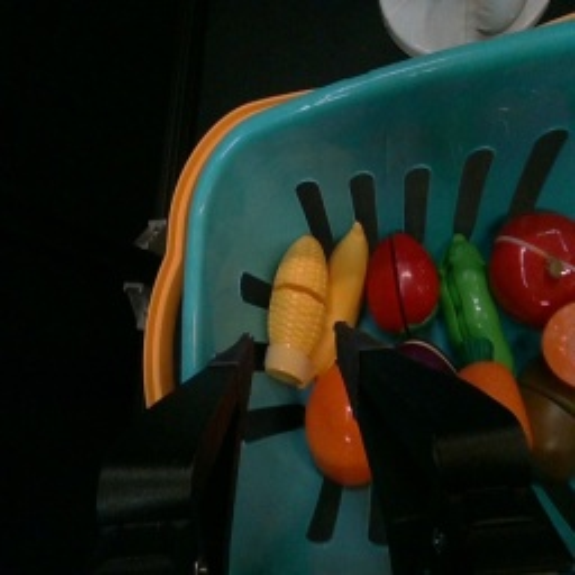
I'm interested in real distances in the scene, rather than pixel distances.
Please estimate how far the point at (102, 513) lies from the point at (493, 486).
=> approx. 3.1 inches
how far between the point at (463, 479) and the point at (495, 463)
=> approx. 0.3 inches
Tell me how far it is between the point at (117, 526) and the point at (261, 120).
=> approx. 5.5 inches
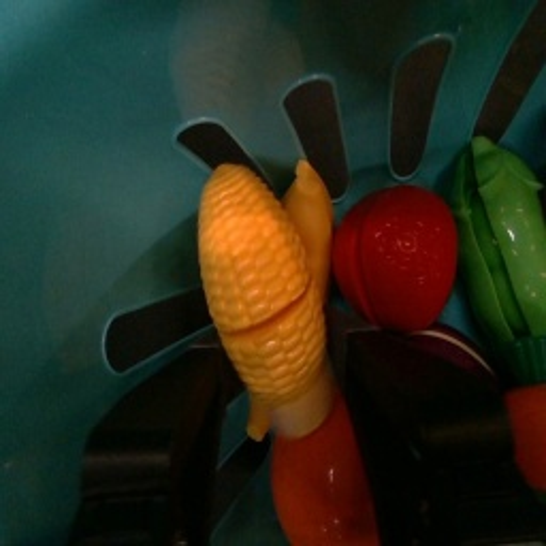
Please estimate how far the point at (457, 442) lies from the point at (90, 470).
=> approx. 3.1 inches
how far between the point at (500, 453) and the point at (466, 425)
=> approx. 0.3 inches
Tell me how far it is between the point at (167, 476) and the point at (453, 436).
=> approx. 2.4 inches
